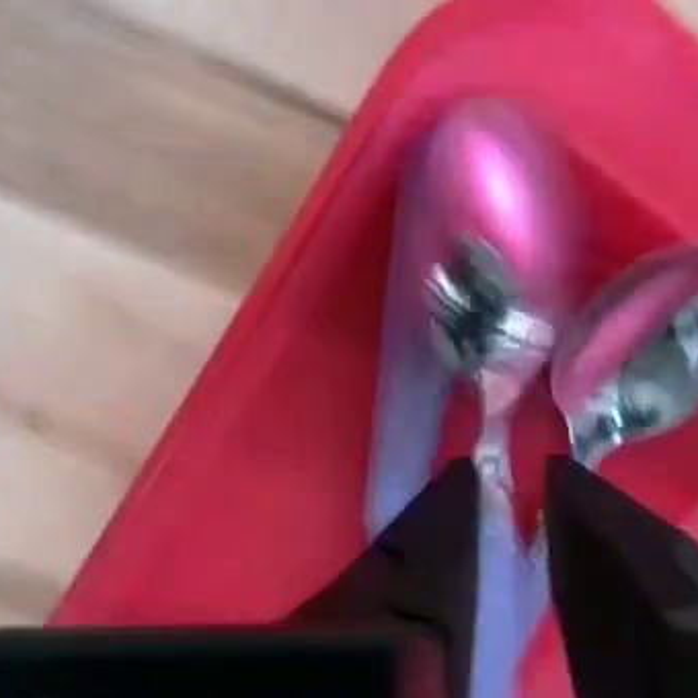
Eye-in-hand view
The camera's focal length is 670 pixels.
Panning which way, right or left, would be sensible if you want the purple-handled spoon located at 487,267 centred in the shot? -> right
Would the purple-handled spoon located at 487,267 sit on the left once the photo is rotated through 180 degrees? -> yes
